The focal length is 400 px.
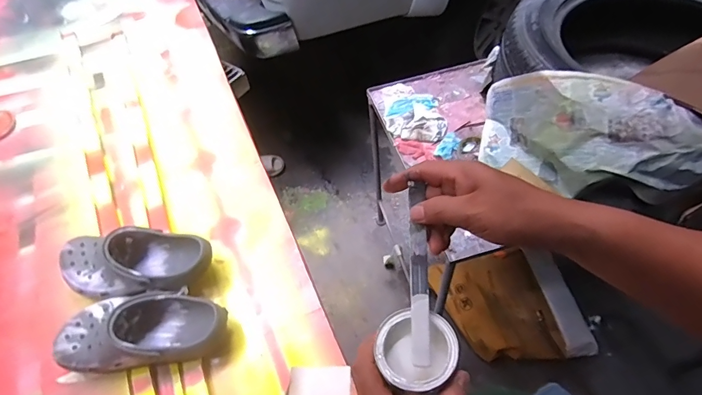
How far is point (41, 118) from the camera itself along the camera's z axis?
1032 mm

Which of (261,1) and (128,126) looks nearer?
(128,126)

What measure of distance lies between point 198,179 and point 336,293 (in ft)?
2.804

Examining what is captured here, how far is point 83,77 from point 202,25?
13.87 inches

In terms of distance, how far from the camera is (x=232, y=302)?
756 millimetres

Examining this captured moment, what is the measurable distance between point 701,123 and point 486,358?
0.885 metres

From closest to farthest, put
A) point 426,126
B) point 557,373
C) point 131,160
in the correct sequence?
point 131,160, point 426,126, point 557,373

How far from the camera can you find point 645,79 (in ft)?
2.895

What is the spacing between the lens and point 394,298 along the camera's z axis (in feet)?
5.069

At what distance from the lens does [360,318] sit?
5.074ft

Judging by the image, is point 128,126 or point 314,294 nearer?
point 314,294

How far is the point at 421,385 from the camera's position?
33.5cm

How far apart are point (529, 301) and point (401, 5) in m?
1.244

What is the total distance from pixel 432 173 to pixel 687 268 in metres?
0.206

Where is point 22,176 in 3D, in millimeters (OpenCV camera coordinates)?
(-778, -50, 948)

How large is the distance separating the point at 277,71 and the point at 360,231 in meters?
0.890

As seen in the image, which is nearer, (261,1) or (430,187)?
(430,187)

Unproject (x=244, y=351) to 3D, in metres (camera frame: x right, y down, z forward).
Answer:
(-0.188, 0.272, 0.709)

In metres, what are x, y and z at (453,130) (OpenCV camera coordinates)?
(0.274, -0.179, 1.074)

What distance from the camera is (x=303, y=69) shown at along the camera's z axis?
193.1cm

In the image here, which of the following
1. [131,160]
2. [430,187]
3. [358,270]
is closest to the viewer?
[430,187]

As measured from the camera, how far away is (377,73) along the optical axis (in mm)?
1890

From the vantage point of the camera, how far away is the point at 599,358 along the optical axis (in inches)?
51.24
